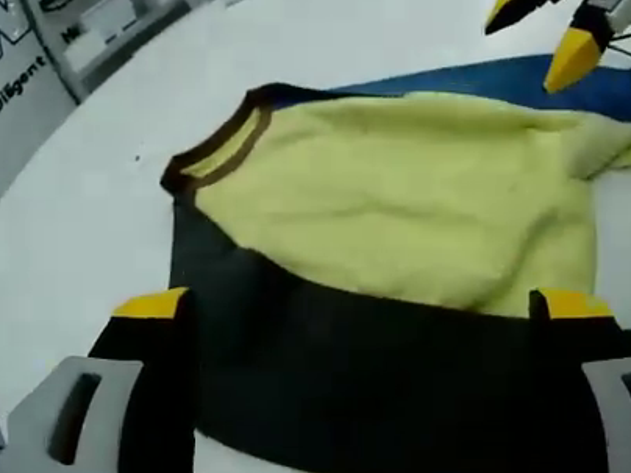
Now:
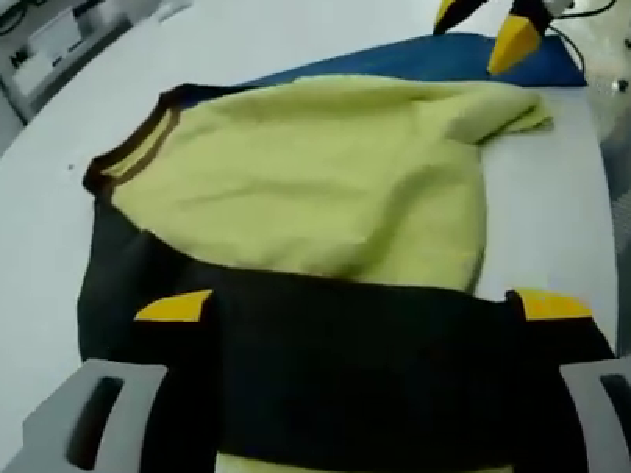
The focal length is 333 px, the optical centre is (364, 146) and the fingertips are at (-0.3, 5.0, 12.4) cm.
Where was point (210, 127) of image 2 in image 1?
[307, 132]
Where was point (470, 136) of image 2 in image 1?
[583, 172]
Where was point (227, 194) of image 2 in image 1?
[336, 210]
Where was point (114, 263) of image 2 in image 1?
[212, 278]
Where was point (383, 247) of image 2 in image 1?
[508, 282]
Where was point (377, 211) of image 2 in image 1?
[511, 247]
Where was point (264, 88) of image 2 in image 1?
[370, 97]
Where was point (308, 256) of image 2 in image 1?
[441, 288]
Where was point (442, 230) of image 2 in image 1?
[565, 269]
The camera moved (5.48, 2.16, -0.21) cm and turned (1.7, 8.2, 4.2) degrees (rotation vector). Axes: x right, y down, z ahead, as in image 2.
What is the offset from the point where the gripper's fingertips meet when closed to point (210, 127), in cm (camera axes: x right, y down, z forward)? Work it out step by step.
In image 1: (307, 132)
Lens distortion: too large to triangulate
Depth by eye ≈ 31.0 cm
Right of the camera ≈ -15.6 cm
Down from the camera ≈ -1.9 cm
From the fingertips = (right, down, depth) − fingertips = (-15.6, -1.9, 31.0) − (-0.3, 5.0, 12.4) = (-15.3, -6.9, 18.6) cm
Is that point where the fingertips would close? no
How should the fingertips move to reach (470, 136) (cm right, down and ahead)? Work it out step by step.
In image 1: (583, 172)
Lens distortion: too large to triangulate
Depth by eye ≈ 22.2 cm
Right of the camera ≈ 7.4 cm
Down from the camera ≈ -0.7 cm
From the fingertips = (right, down, depth) − fingertips = (7.4, -0.7, 22.2) − (-0.3, 5.0, 12.4) = (7.7, -5.7, 9.8) cm
Is that point where the fingertips would close? no
